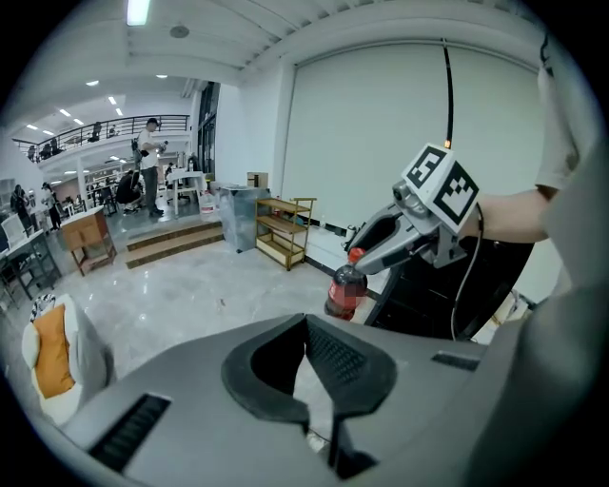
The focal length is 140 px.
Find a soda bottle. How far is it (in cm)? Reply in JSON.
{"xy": [349, 284], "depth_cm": 21.0}
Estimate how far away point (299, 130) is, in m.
1.554
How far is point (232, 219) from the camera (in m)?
1.695
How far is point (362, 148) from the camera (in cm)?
119.5
